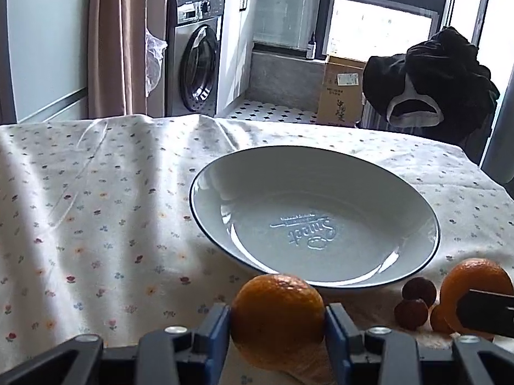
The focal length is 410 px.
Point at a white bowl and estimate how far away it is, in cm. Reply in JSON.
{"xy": [331, 219], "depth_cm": 37.0}
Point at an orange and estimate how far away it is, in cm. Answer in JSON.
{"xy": [276, 318], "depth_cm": 13.7}
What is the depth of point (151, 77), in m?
1.49
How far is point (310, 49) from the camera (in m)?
2.69
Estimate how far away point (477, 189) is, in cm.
47.9
